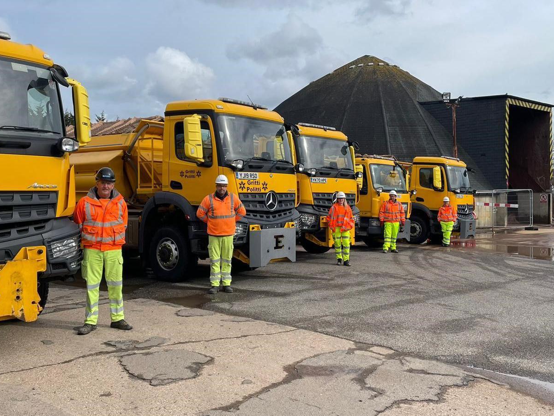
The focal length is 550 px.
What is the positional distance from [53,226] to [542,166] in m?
32.4

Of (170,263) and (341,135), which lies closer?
(170,263)

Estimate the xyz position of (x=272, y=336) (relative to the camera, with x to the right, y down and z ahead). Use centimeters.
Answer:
(-5, 135, 576)

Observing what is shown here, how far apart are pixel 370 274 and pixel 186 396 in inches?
271

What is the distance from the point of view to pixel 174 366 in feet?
15.3

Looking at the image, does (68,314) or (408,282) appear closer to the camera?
(68,314)

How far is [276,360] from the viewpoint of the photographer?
4898 millimetres

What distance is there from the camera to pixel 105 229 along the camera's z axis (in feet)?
18.7

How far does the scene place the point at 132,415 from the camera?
11.9ft

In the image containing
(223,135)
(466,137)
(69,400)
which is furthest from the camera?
(466,137)

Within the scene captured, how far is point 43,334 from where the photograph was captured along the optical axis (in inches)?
226

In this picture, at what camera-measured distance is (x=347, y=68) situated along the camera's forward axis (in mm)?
48255

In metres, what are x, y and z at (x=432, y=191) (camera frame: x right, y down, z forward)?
(4.87, -0.51, 17.16)

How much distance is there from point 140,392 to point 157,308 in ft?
10.4

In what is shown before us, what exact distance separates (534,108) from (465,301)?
27.9m

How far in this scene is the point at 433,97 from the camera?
43791 mm

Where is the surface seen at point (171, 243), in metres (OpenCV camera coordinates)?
(-1.79, 0.61, 9.27)

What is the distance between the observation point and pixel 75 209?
18.9 feet

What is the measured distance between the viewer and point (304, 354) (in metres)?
5.11

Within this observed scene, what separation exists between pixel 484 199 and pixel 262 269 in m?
17.6

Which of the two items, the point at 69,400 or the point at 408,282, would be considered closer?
the point at 69,400

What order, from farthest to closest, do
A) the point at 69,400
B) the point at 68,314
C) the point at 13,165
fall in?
the point at 68,314
the point at 13,165
the point at 69,400

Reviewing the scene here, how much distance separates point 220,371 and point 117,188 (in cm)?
614
